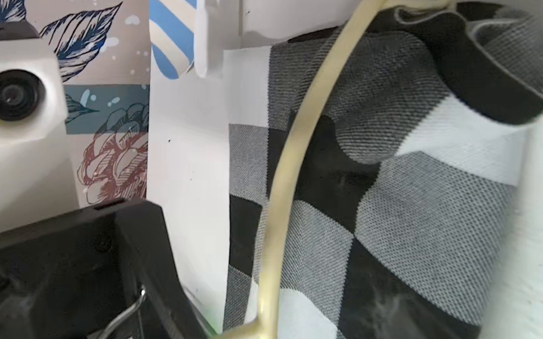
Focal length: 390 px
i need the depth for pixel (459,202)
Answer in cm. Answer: Approximately 23 cm.
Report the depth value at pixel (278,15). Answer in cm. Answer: Approximately 37 cm.
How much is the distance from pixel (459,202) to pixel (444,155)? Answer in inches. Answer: Approximately 1 in.
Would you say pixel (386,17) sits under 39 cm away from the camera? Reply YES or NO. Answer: YES.
